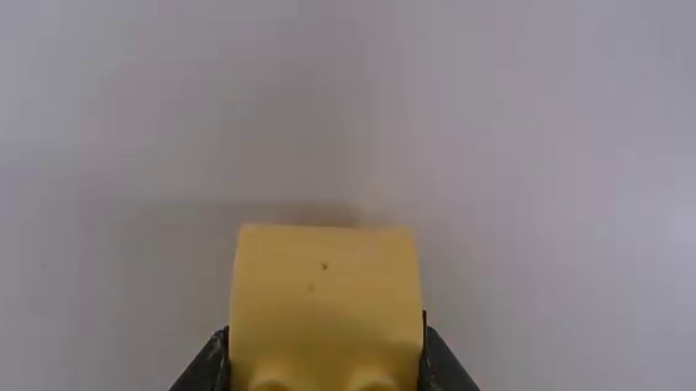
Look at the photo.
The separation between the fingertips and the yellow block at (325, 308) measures 0.018 m.
